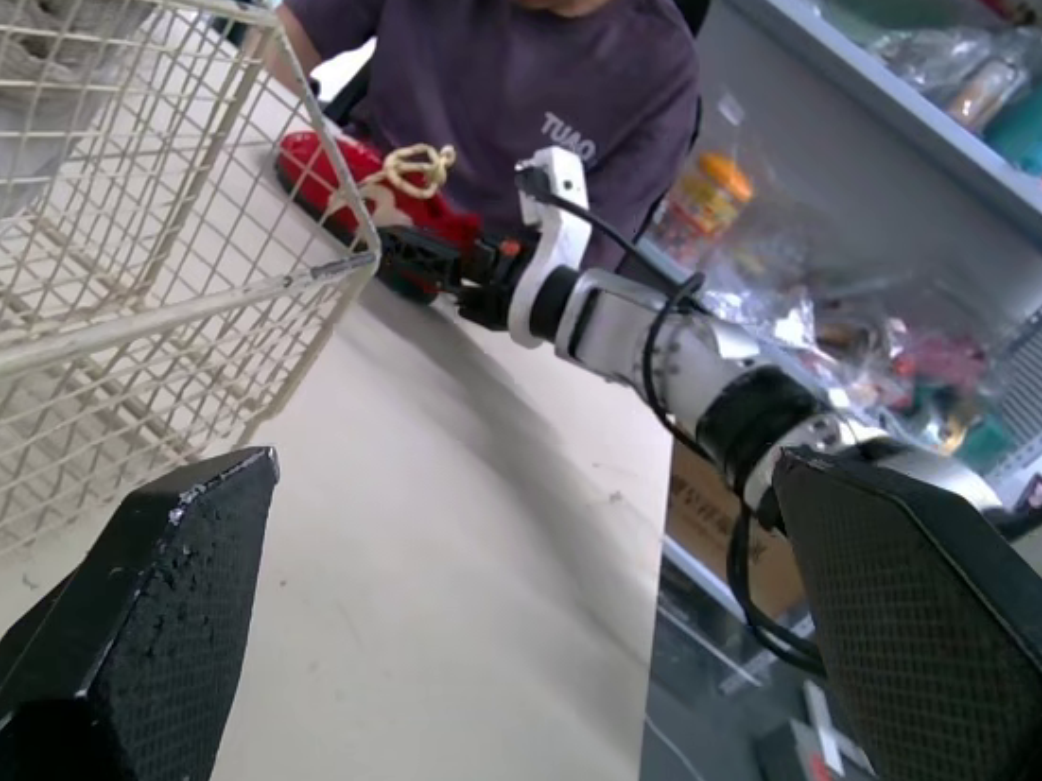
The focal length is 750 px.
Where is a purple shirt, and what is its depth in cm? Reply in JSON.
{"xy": [481, 74], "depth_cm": 87.3}
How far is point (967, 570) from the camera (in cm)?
6.6
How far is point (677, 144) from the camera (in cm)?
89.8
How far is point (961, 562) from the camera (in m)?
0.067
